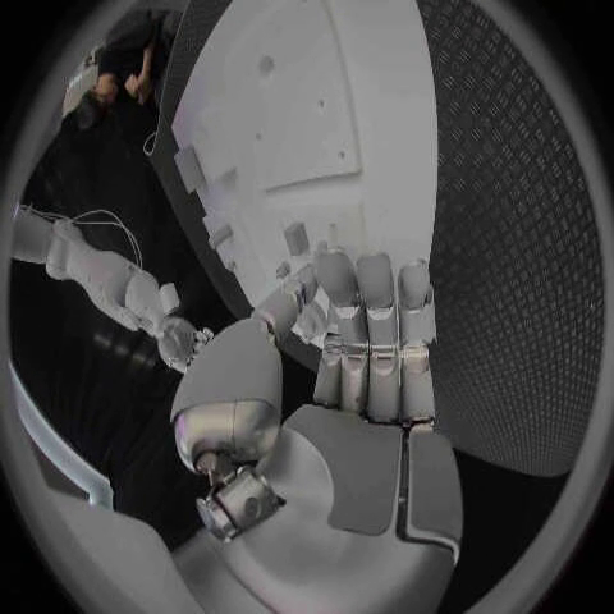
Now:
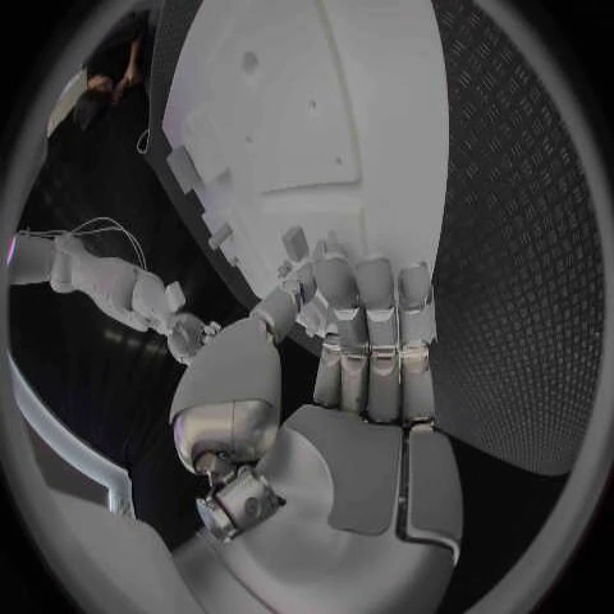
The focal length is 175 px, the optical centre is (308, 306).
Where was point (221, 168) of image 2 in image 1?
[228, 166]
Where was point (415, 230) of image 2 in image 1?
[412, 221]
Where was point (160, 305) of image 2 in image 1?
[153, 304]
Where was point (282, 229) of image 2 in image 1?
[283, 225]
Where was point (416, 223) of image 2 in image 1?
[413, 213]
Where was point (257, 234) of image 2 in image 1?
[257, 234]
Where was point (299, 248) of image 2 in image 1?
[301, 243]
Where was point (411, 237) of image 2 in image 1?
[408, 228]
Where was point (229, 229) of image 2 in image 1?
[229, 230]
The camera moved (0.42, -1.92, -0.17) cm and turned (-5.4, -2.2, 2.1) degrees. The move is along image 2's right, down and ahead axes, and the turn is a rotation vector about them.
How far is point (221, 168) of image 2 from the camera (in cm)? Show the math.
In image 1: (228, 166)
Lens distortion: too large to triangulate
Depth ≈ 15.9 cm
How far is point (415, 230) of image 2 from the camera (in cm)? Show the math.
In image 1: (412, 221)
Lens distortion: too large to triangulate
Depth ≈ 9.4 cm
